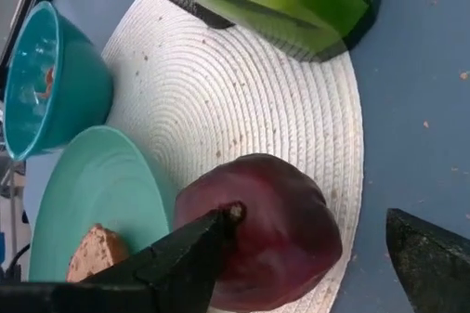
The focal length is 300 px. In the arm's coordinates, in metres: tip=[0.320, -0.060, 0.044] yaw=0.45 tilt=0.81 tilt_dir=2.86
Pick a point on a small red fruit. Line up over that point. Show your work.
Small red fruit: pixel (265, 231)
Spot straight below the gripper: (303, 220)
Offset right in the image ≈ -0.004 m
Offset up in the image ≈ -0.004 m
Image right, in the arm's axes = (cos(yaw), sin(yaw)) = (cos(0.45), sin(0.45)) = (0.900, 0.435)
Image up, in the arm's axes = (-sin(yaw), cos(yaw)) = (-0.435, 0.900)
Move = offset right × image right + offset up × image up = -0.004 × (0.900, 0.435) + (-0.004) × (-0.435, 0.900) = (-0.002, -0.005) m
Target = tip + move = (0.320, -0.060) + (-0.002, -0.005) = (0.318, -0.065) m
Length of the move = √((-0.002)² + (-0.005)²) = 0.005 m
Lined up before the move (within 0.02 m)? 0.005 < 0.02, so yes
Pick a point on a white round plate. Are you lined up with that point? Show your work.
White round plate: pixel (245, 110)
Spot straight below the gripper: (303, 220)
Offset right in the image ≈ -0.074 m
Offset up in the image ≈ 0.069 m
Image right, in the arm's axes = (cos(yaw), sin(yaw)) = (cos(0.45), sin(0.45)) = (0.900, 0.435)
Image up, in the arm's axes = (-sin(yaw), cos(yaw)) = (-0.435, 0.900)
Move = offset right × image right + offset up × image up = -0.074 × (0.900, 0.435) + 0.069 × (-0.435, 0.900) = (-0.097, 0.030) m
Target = tip + move = (0.320, -0.060) + (-0.097, 0.030) = (0.223, -0.030) m
Length of the move = √((-0.097)² + 0.030²) = 0.102 m
Lined up (within 0.02 m)? 0.102 ≥ 0.02, so no
